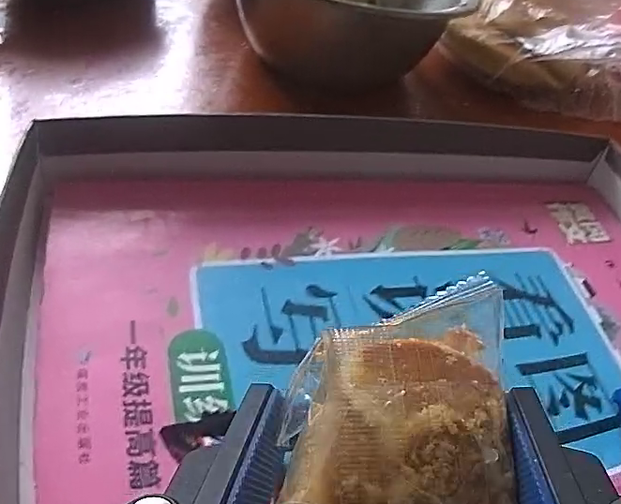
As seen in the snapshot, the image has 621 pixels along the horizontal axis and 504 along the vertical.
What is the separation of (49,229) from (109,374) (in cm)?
7.1

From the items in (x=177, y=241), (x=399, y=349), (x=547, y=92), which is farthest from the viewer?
(x=547, y=92)

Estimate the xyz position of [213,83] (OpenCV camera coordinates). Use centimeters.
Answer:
(-6.1, -10.2, 34.0)

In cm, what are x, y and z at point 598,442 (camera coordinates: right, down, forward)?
(10.5, 7.2, 18.8)

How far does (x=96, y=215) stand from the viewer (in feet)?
0.74

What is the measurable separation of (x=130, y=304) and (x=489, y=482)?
0.477 ft

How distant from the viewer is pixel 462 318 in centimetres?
12.1

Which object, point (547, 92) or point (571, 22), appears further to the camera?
point (547, 92)

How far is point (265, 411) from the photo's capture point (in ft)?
0.36

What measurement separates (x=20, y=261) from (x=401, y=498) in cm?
16.4

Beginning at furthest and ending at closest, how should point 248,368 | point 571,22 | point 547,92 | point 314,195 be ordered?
point 547,92, point 571,22, point 314,195, point 248,368

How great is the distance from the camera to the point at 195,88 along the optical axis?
33.3 centimetres

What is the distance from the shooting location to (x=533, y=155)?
293mm

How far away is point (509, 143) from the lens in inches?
11.25

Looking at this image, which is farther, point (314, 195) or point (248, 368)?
point (314, 195)

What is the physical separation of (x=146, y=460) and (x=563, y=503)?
0.12 m

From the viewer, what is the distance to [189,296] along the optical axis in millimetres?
209

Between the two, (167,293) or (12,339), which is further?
(167,293)

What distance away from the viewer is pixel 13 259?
190 mm

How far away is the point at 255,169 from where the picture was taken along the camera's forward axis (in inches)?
10.18

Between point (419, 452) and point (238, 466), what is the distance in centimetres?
3.1

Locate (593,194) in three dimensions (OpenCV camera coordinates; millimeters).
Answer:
(161, -34, 304)

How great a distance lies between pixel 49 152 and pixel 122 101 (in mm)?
93
